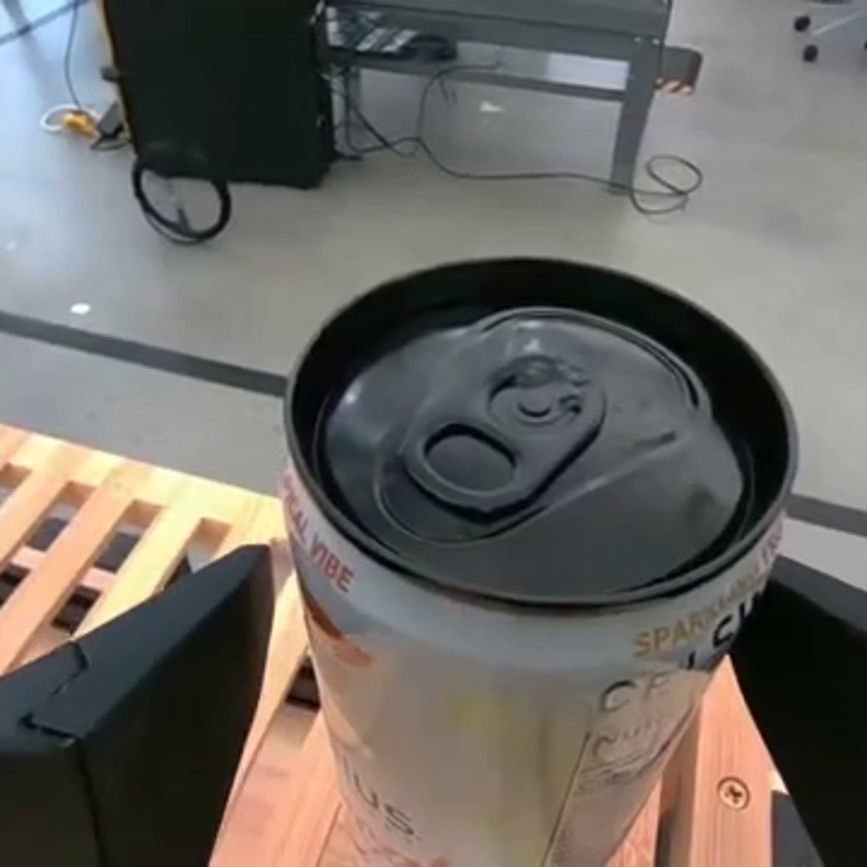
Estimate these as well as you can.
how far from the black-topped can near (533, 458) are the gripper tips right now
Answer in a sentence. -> Measured from the fingertips, the black-topped can near (533, 458) is 2.9 centimeters away.
